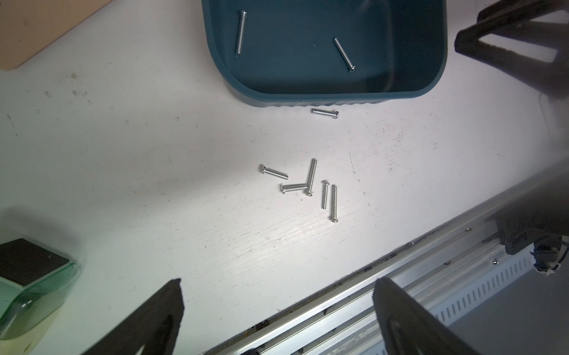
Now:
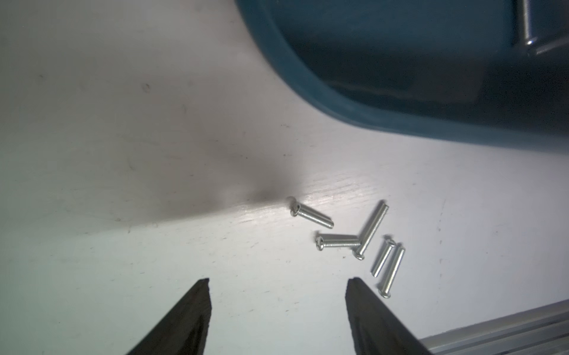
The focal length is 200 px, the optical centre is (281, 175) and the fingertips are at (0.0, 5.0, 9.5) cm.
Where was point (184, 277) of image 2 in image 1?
[203, 229]
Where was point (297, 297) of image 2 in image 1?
[279, 234]
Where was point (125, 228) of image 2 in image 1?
[166, 199]
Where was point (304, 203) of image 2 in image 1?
[268, 167]
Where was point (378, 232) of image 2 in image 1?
[317, 178]
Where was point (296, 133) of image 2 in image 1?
[255, 129]
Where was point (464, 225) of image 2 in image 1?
[368, 167]
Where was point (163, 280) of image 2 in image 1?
[190, 233]
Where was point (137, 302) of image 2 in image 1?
[174, 253]
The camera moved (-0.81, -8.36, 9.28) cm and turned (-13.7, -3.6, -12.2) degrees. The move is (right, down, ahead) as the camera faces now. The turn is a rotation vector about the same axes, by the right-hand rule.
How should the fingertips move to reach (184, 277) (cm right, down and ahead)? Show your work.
Same point in image 1: (203, 229)
Lens distortion: small
Without the rotation = (203, 229) rotated by (13.7, 3.6, 12.2) degrees = (215, 164)
Shift in y = 164 − 277 = -113 px
Pixels from centre = 164 − 175 = -11 px
Depth = (focal length × move down − pixels from centre × move ahead) / shift = (200 × (-8.36) − (-11) × 9.28) / (-113) = (-1672 − (-102.08)) / (-113) = -1569.92 / (-113) = 13.9 cm
Right of the camera ≈ -6.8 cm
Down from the camera ≈ 6.7 cm
From the fingertips = (right, down, depth) − fingertips = (-6.8, 6.7, 13.9) − (0.0, 5.0, 9.5) = (-6.8, 1.7, 4.4) cm
Would closing now pinch that exact spot? no
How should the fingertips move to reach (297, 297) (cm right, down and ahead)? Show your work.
Same point in image 1: (279, 234)
Lens distortion: small
Without the rotation = (279, 234) rotated by (13.7, 3.6, 12.2) degrees = (284, 185)
Shift in y = 185 − 297 = -112 px
Pixels from centre = 185 − 175 = 10 px
Depth = (focal length × move down − pixels from centre × move ahead) / shift = (200 × (-8.36) − 10 × 9.28) / (-112) = (-1672 − 92.8) / (-112) = -1764.8 / (-112) = 15.8 cm
Right of the camera ≈ 1.3 cm
Down from the camera ≈ 9.1 cm
From the fingertips = (right, down, depth) − fingertips = (1.3, 9.1, 15.8) − (0.0, 5.0, 9.5) = (1.3, 4.1, 6.3) cm
Would closing now pinch that exact spot? no
